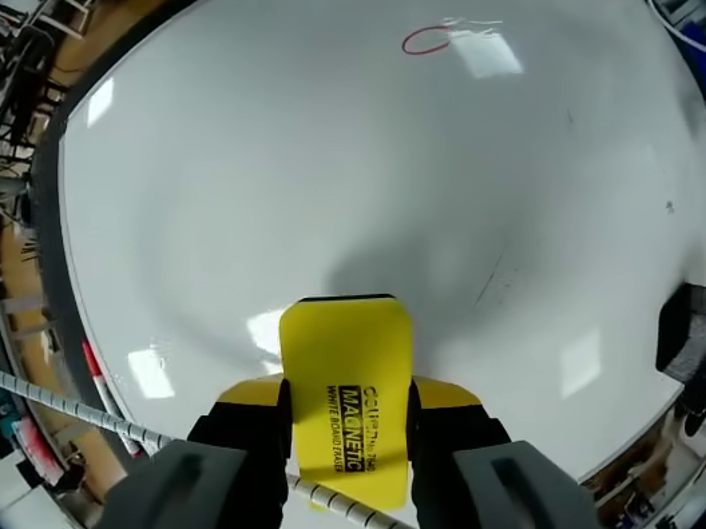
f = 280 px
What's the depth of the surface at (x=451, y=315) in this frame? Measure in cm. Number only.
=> 15.1
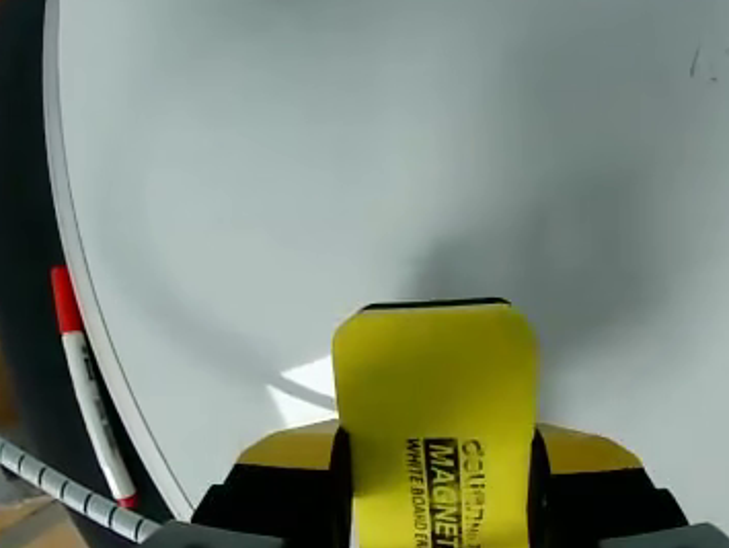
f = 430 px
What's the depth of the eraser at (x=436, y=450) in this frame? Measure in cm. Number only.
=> 9.5
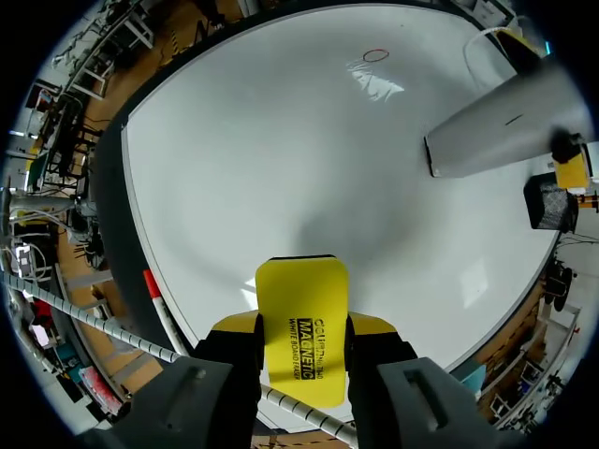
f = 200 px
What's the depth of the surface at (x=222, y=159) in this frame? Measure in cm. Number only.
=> 18.2
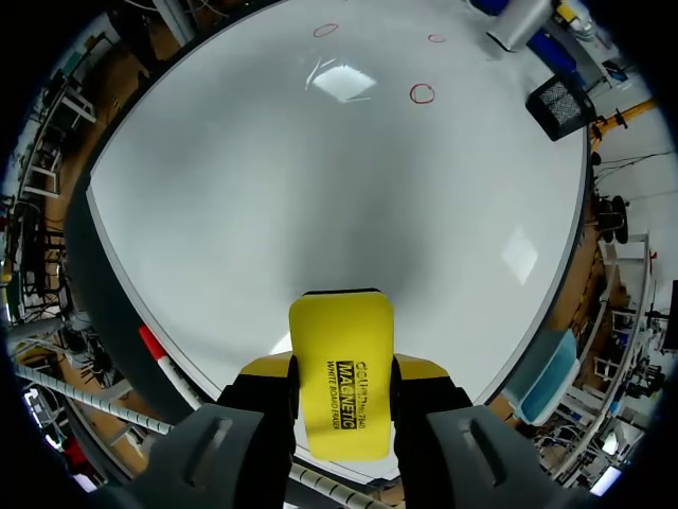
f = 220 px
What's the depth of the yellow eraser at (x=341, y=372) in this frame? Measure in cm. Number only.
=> 8.8
